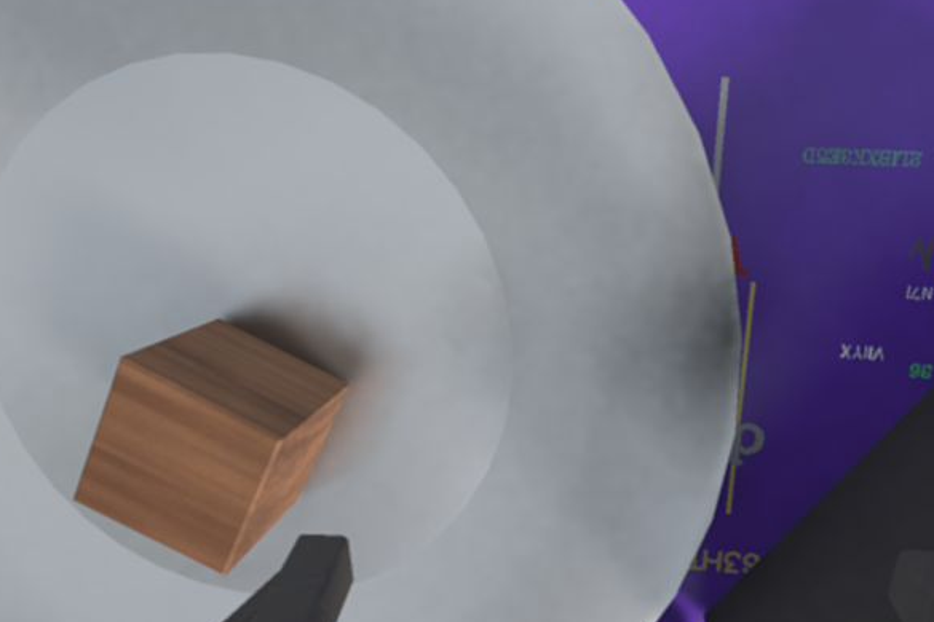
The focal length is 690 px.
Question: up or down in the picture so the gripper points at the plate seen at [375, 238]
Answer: up

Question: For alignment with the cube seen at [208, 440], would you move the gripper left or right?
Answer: left

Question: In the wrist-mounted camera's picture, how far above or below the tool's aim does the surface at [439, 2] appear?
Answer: up 0.087m

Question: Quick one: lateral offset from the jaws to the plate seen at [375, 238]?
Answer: left 0.059m

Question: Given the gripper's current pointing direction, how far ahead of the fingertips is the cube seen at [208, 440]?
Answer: around 0.042m

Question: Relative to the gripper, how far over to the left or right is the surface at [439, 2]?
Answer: left 0.038m

